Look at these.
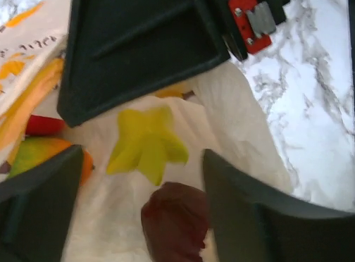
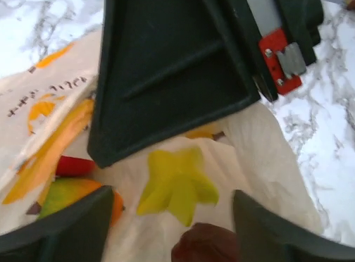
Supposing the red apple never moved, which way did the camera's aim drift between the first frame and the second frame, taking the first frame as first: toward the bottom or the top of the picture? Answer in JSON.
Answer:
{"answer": "the top"}
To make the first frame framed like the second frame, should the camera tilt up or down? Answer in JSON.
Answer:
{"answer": "up"}
